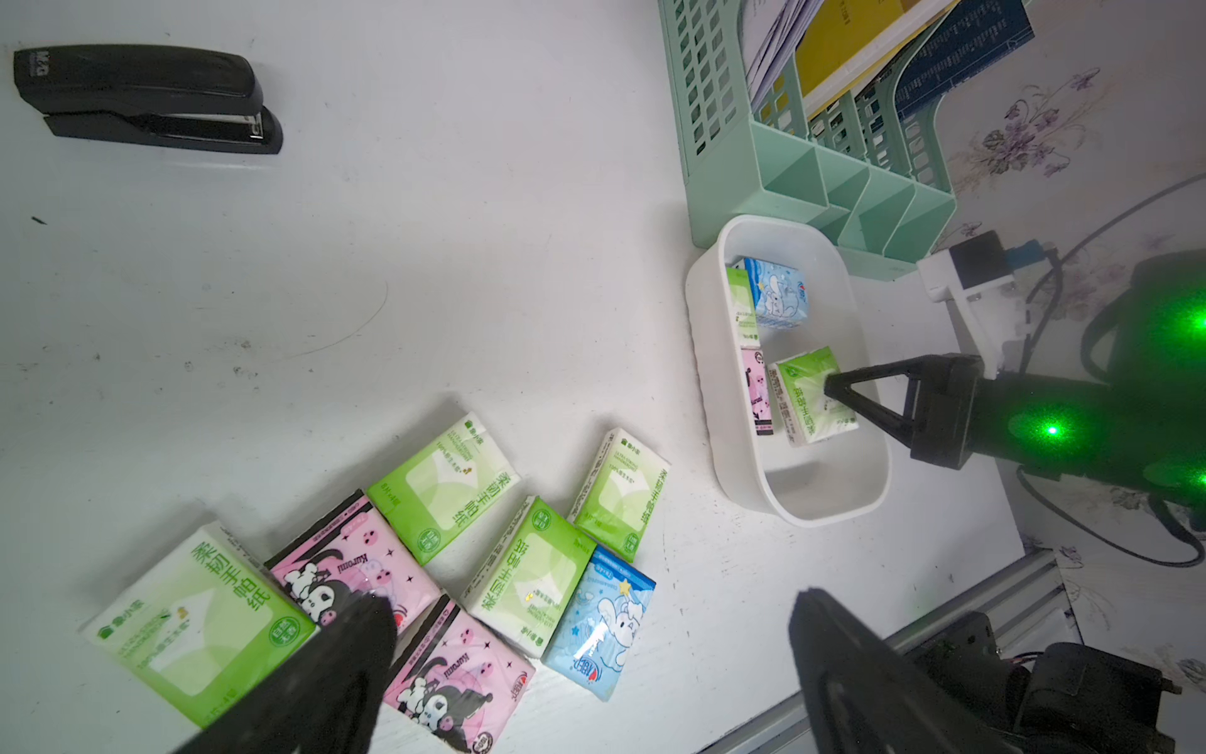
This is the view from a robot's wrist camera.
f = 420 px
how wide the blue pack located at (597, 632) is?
approx. 5.1 centimetres

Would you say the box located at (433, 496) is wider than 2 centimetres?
yes

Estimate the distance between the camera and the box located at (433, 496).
approx. 25.0 centimetres

